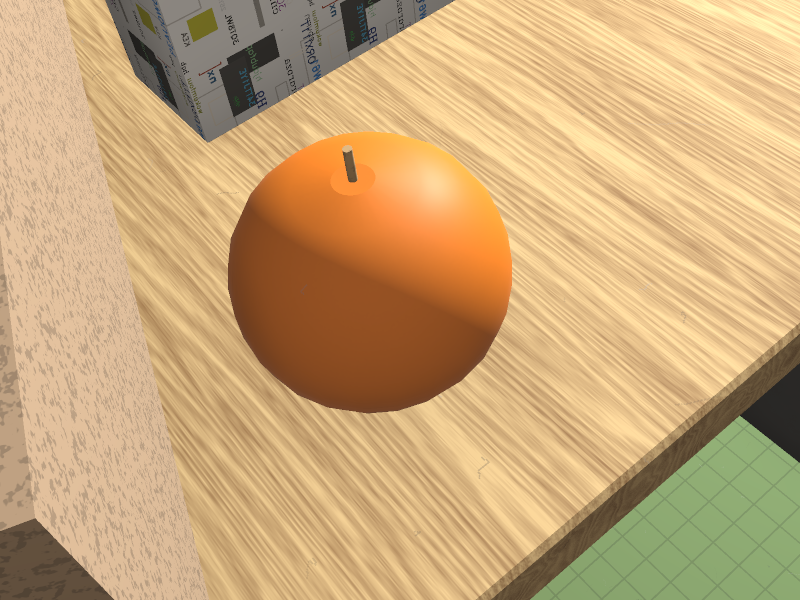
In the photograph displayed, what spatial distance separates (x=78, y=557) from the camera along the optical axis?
0.136 meters

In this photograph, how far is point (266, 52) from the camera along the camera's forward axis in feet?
1.122

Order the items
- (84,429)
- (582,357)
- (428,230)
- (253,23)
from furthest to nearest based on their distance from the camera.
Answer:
(253,23), (582,357), (428,230), (84,429)

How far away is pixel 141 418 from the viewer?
0.233m

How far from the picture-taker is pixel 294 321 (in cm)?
22.2

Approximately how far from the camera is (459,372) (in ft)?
0.781

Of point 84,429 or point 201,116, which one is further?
point 201,116

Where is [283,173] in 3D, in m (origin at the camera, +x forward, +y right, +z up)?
(0.236, -0.030, 0.033)

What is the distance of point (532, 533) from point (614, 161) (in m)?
0.145

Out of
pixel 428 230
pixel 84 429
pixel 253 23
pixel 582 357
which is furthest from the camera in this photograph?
pixel 253 23

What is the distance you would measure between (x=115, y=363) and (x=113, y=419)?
3.0cm

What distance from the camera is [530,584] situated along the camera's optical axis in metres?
0.248

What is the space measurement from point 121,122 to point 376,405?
19.2 centimetres

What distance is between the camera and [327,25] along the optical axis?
353mm

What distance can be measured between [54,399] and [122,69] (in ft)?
0.867

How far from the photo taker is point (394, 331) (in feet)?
0.718

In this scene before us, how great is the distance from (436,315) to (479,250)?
0.021 meters

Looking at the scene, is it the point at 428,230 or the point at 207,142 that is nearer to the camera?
the point at 428,230

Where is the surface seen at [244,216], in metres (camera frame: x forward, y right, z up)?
(0.238, -0.041, 0.022)

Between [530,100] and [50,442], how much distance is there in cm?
25.1

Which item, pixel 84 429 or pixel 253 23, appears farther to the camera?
pixel 253 23

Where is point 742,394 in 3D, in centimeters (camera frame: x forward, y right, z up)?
(27.3, 10.4, -2.9)

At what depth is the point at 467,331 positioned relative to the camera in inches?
9.00
